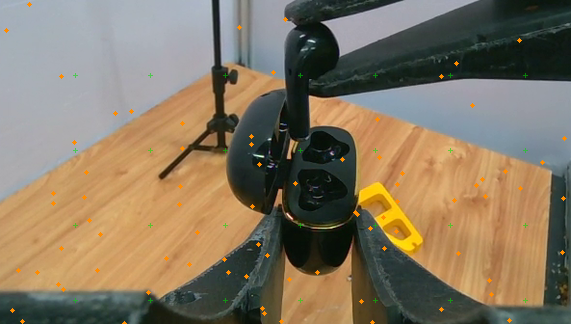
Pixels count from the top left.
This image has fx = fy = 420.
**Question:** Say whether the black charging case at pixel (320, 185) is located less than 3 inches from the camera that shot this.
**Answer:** nope

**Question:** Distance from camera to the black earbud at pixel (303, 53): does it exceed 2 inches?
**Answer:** yep

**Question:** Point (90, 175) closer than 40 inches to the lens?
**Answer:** yep

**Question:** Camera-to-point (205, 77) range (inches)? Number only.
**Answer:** 35.5

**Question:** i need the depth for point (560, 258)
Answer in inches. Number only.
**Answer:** 22.5

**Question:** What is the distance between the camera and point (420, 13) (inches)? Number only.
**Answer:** 29.0

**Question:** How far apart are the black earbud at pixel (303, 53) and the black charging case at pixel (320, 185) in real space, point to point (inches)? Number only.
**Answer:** 1.5

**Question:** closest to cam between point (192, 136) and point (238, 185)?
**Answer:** point (238, 185)

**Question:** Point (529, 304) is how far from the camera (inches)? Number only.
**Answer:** 19.6

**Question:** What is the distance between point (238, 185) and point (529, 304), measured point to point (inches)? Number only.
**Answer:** 20.9

